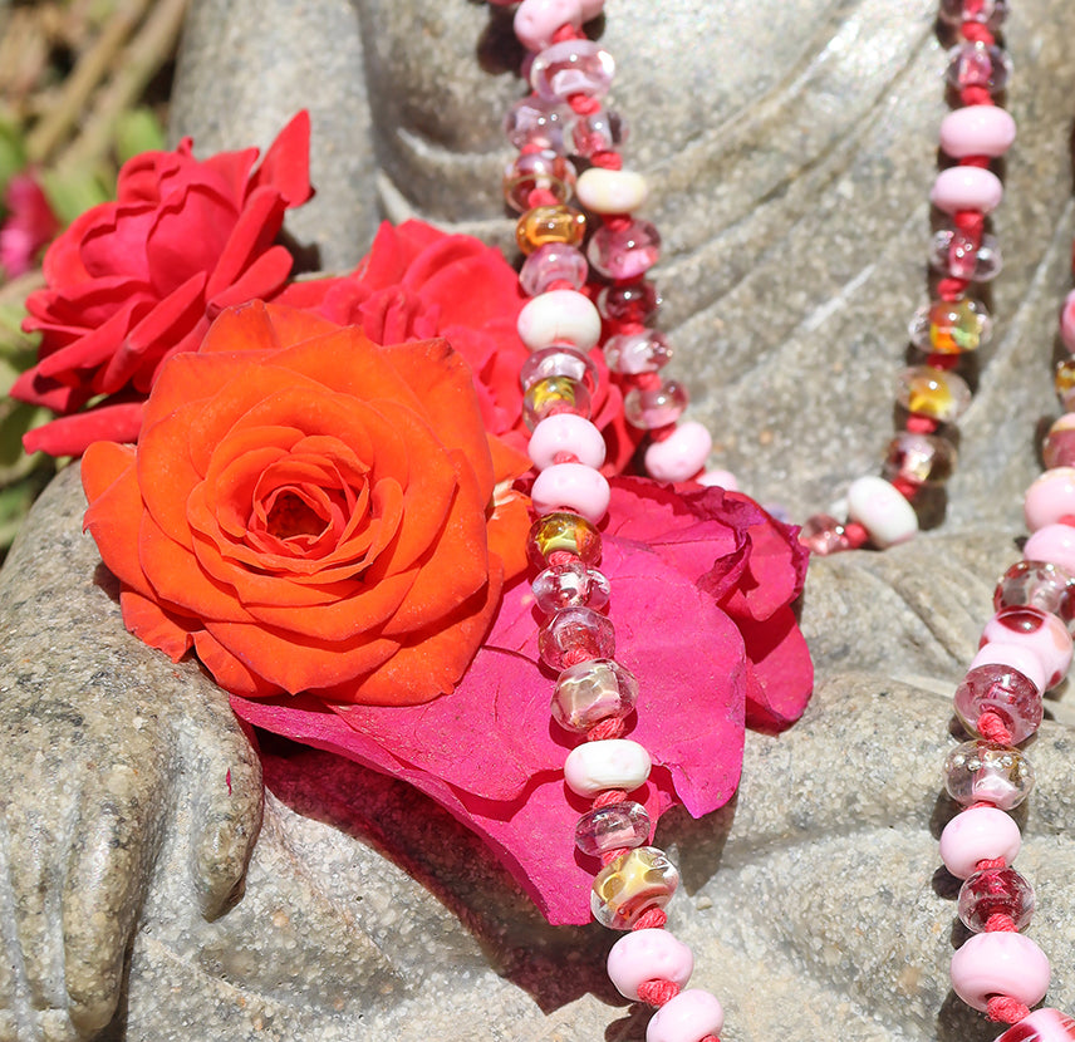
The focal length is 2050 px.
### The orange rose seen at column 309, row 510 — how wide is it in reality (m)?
About 0.060 m.

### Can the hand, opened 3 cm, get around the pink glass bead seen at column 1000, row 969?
yes

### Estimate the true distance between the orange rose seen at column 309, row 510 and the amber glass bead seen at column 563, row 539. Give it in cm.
About 3.8 cm, straight-line.

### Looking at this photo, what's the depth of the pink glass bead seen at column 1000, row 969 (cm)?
Estimated at 27.8 cm.

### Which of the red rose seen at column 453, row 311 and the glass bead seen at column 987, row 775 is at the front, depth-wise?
The glass bead, by the look of it.

